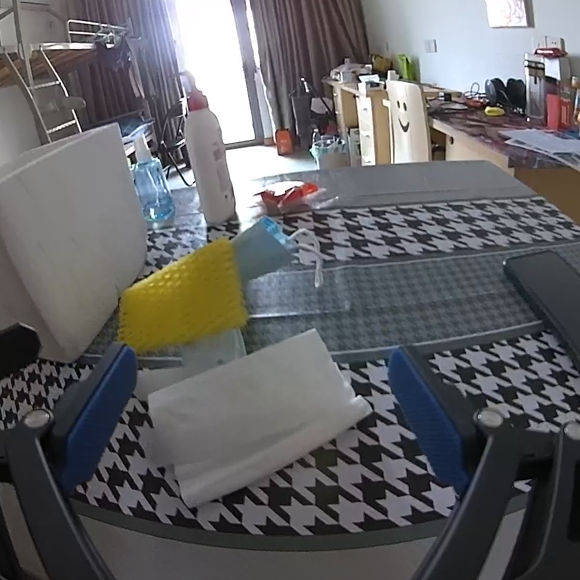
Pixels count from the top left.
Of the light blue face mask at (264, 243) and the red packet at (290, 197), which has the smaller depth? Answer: the light blue face mask
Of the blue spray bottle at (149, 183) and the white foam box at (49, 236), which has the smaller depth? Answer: the white foam box
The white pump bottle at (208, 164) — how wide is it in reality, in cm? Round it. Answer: 4 cm
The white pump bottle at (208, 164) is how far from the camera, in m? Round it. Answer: 0.39 m
